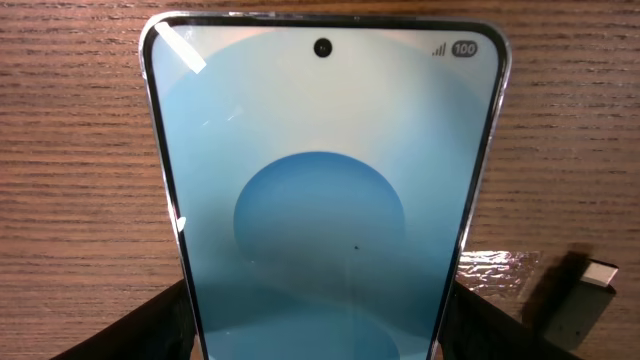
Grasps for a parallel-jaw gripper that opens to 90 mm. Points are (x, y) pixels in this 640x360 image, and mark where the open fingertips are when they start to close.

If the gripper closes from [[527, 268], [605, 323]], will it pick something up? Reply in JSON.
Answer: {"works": true}

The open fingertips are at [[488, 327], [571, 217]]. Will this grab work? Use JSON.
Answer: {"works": false, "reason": "misses"}

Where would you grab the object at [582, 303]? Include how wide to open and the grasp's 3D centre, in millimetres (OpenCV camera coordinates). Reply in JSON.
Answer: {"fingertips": [[521, 280], [620, 305]], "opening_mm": 34, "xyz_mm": [74, 33, 95]}

